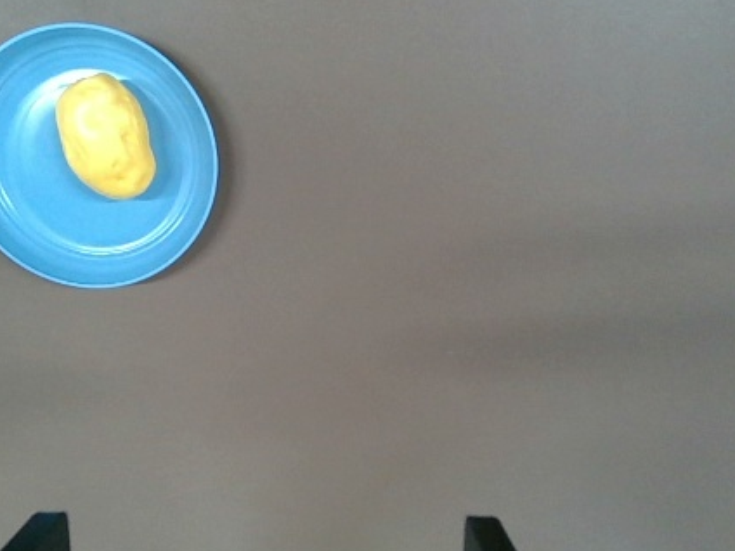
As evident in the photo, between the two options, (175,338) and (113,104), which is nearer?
(113,104)

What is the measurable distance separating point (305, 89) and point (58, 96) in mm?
189

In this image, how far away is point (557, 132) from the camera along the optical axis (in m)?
0.547

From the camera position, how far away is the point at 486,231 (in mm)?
564

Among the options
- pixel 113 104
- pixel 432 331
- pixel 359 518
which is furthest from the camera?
pixel 359 518

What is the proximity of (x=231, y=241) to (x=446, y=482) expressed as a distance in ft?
0.981

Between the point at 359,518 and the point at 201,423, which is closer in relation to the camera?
the point at 201,423

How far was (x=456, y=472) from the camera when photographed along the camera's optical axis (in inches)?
24.61

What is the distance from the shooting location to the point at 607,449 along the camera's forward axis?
0.632m

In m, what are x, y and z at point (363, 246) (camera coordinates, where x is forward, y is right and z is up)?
(0.558, -0.004, 0.023)

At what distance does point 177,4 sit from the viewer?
0.493 meters

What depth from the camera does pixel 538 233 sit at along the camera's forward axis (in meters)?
0.568

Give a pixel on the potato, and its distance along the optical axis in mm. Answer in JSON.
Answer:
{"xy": [108, 132], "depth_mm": 465}

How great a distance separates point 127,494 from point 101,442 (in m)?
0.058

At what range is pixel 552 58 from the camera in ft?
1.739

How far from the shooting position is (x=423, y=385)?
597mm

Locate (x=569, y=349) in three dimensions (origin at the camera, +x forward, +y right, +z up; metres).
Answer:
(0.600, 0.176, -0.065)

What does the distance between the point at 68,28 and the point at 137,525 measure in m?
0.439
